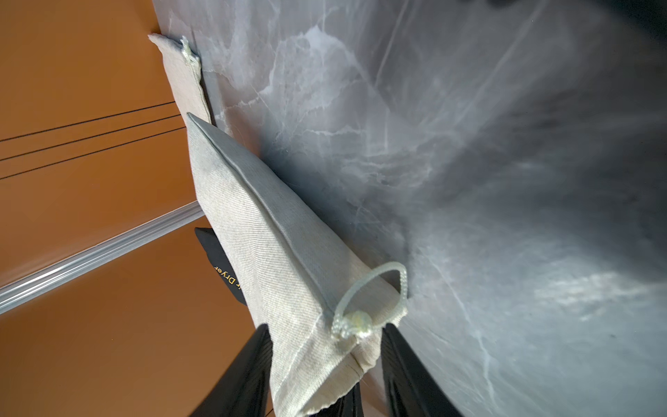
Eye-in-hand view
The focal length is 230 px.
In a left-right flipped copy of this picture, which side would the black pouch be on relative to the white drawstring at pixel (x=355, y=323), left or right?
right
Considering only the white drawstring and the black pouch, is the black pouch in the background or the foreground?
the background
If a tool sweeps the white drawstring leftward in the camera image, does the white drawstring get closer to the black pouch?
yes
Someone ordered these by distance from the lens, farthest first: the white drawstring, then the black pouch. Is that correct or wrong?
wrong
